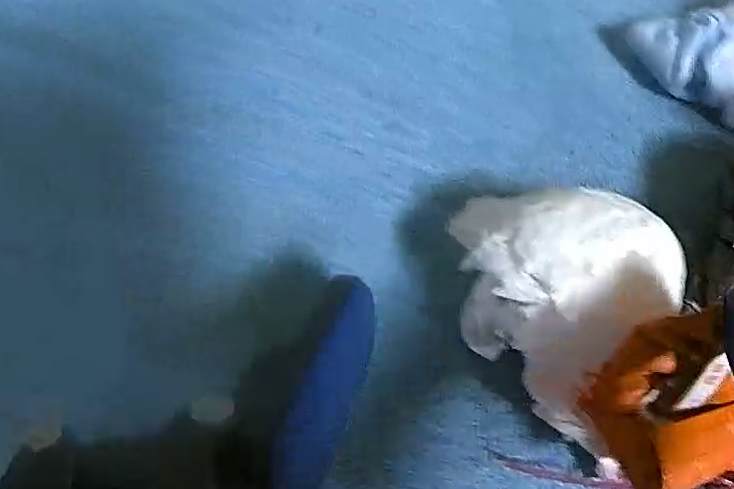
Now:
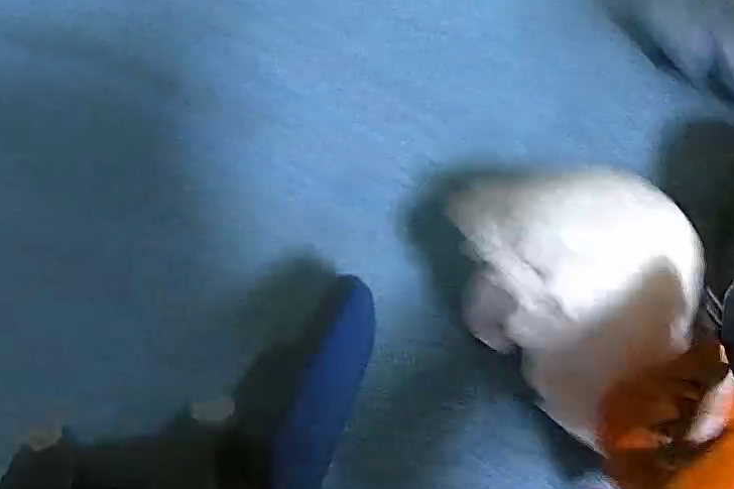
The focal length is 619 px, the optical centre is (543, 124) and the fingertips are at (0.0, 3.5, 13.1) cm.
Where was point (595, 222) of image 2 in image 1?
[587, 235]
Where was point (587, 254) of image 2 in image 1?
[581, 265]
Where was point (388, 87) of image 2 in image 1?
[380, 100]
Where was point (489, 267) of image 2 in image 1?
[483, 276]
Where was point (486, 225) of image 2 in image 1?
[487, 240]
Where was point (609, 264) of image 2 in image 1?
[600, 273]
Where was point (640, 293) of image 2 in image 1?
[627, 300]
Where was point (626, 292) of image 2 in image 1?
[614, 299]
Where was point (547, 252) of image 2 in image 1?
[545, 264]
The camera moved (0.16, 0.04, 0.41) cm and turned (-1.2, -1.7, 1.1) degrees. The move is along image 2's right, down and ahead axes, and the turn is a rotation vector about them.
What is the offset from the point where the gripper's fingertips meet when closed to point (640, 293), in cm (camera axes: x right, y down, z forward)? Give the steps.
Same point in image 1: (627, 300)
Lens distortion: small
With the camera's turn undone = (627, 300) rotated by (1.2, 1.7, -1.1) degrees = (648, 285)
Parallax in x = 648 - 640 = 8 px, too small to triangulate
Estimated depth ≈ 12.7 cm
Right of the camera ≈ 2.1 cm
Down from the camera ≈ 3.6 cm
Offset = (right, down, depth) - fingertips = (2.1, 3.6, 12.7) - (0.0, 3.5, 13.1) = (2.1, 0.1, -0.4) cm
Would closing now pinch that exact spot? maybe
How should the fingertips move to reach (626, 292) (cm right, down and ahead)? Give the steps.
Same point in image 1: (614, 299)
Lens distortion: small
With the camera's turn undone = (614, 299) rotated by (1.2, 1.7, -1.1) degrees = (635, 284)
Parallax in x = 635 - 626 = 9 px, too small to triangulate
Estimated depth ≈ 12.6 cm
Right of the camera = (x - centre x) · depth / focal length = (626 - 543) · 12.6 / 619 = 1.7 cm
Down from the camera = (y - centre y) · depth / focal length = (292 - 124) · 12.6 / 619 = 3.4 cm
Offset = (right, down, depth) - fingertips = (1.7, 3.4, 12.6) - (0.0, 3.5, 13.1) = (1.7, -0.1, -0.5) cm
Would closing now pinch that exact spot? yes
